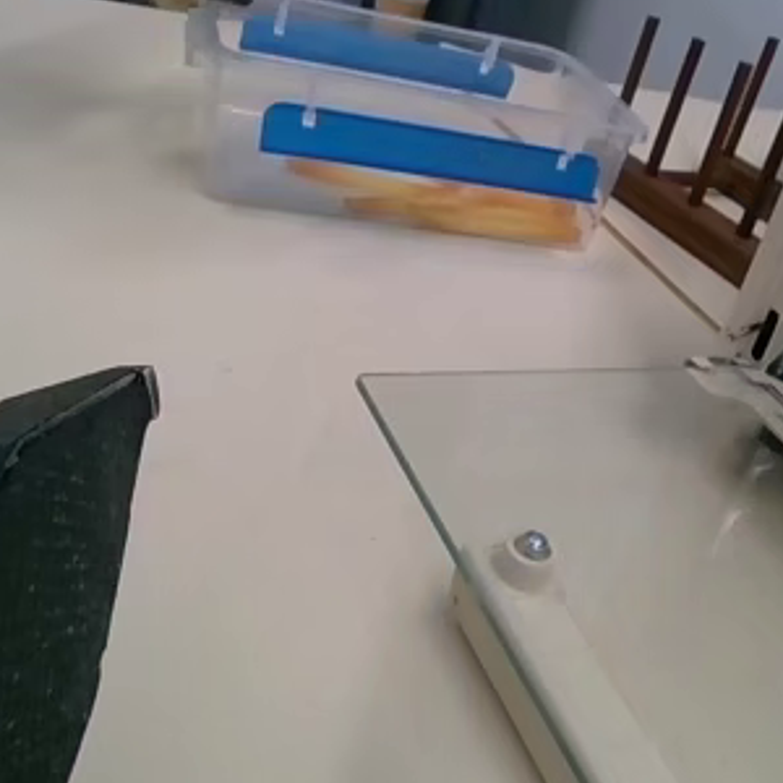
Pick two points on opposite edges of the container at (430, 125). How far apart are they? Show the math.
Real size ≈ 18.4 cm
Endpoints: (204, 87), (621, 157)
Size in the image = √((621 − 204)² + (157 − 87)²) = 423 px
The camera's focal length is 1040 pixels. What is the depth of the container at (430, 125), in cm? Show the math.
Distance = focal length × real size / size in the image = 1040 × 18.4 / 423 = 45.2 cm
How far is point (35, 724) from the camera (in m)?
0.072
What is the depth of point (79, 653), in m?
0.081
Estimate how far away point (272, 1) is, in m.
0.497
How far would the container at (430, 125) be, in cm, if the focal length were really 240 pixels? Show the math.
Distance = focal length × real size / size in the image = 240 × 18.4 / 423 = 10.4 cm
